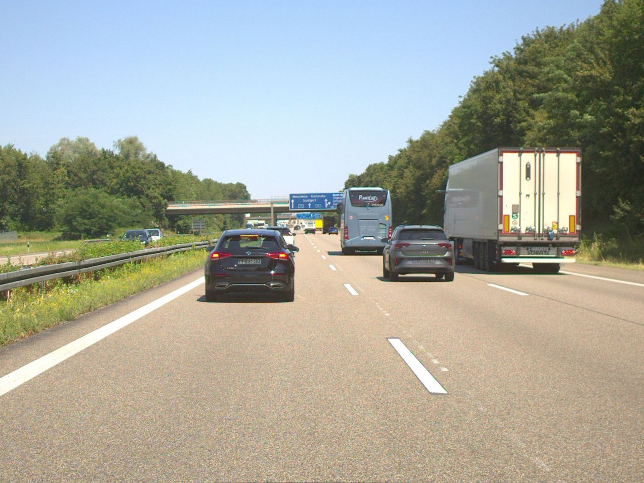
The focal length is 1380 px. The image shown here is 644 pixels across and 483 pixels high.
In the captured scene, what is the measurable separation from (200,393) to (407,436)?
303cm

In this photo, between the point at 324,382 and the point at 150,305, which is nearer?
the point at 324,382

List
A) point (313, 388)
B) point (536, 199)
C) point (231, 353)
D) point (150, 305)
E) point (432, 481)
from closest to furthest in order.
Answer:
point (432, 481), point (313, 388), point (231, 353), point (150, 305), point (536, 199)

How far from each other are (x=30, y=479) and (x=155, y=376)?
588 cm

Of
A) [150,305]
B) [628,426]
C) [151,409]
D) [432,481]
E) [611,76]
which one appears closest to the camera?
[432,481]

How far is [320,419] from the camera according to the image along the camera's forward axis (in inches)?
438

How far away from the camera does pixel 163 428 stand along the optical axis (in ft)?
34.5

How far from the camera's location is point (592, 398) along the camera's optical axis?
12.4 m

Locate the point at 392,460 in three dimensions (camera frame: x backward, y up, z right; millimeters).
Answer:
(-9263, -1456, 472)

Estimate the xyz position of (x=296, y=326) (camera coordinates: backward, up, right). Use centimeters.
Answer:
(-2103, -129, -39)

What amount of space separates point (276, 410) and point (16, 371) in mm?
4132

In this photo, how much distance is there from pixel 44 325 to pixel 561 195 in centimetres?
2558

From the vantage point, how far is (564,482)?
8409mm

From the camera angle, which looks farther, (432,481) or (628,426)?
(628,426)

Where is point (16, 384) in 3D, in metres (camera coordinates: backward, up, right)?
(-13.28, -1.37, -2.96)

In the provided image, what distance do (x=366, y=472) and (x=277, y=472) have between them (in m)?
0.56

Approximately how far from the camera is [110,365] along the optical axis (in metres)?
15.2

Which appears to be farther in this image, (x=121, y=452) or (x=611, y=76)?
(x=611, y=76)

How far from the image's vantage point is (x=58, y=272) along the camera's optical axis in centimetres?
2840

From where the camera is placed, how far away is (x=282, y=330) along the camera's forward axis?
20502mm

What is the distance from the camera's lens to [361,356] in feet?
54.6

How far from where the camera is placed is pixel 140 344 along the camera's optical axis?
17.8m

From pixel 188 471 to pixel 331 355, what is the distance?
26.4 feet
